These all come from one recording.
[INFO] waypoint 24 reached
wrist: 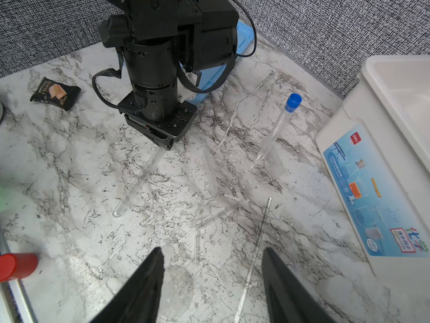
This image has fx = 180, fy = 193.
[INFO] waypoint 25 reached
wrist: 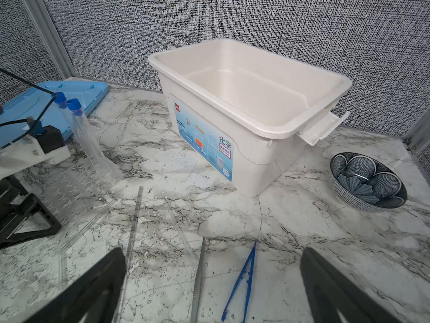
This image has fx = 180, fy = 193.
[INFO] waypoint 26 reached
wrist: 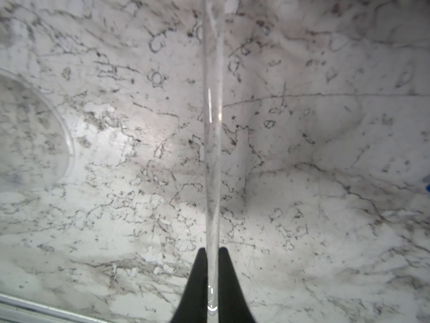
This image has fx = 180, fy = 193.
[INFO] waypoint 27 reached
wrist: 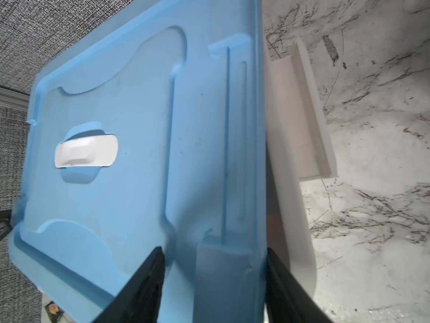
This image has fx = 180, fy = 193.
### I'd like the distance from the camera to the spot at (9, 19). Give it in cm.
approx. 36.0 cm

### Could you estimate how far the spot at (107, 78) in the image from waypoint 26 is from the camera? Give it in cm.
approx. 8.1 cm

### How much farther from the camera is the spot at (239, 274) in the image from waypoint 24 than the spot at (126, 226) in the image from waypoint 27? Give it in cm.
15.7 cm

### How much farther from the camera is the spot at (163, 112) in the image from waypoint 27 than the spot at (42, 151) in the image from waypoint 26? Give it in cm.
2.9 cm

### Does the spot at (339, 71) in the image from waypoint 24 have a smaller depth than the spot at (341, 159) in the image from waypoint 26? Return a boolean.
false

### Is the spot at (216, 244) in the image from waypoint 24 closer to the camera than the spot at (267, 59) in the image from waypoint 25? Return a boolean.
true

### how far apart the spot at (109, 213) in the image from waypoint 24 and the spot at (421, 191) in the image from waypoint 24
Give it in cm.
approx. 43.1 cm

